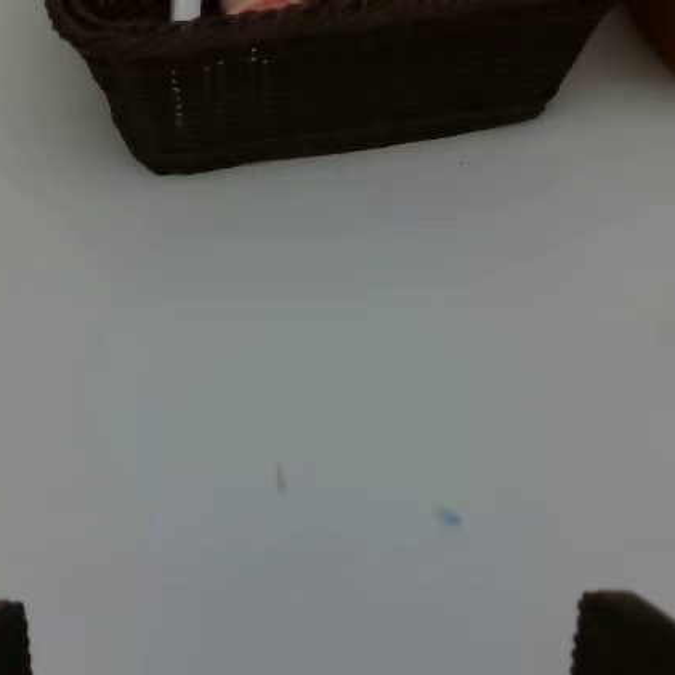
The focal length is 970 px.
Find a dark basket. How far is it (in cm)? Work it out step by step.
Location: (319, 76)
Opposite edges: (101, 86), (558, 86)
Apparent span = 558 − 101 = 457 px
Actual span ≈ 24.8 cm
Distance from the camera = focal length × actual span ÷ apparent span = 970 × 24.8 ÷ 457 = 52.6 cm
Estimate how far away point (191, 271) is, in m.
0.50
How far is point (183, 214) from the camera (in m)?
0.53
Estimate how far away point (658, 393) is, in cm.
45.7
